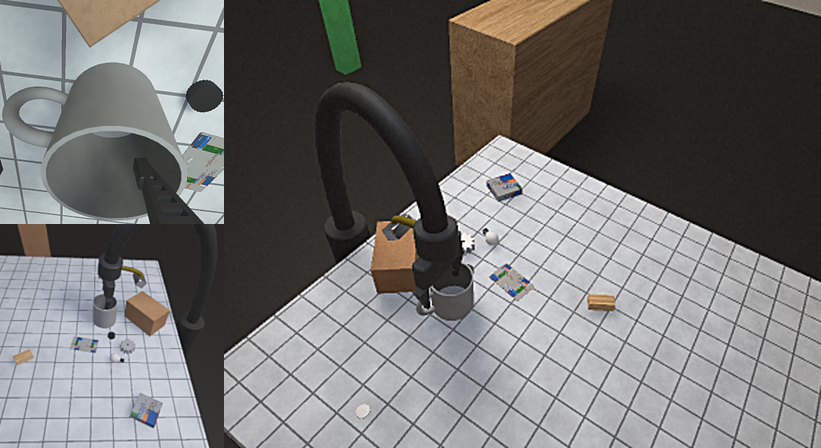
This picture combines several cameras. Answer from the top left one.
Straight-line range from the fingertips to the mug: 65 millimetres.
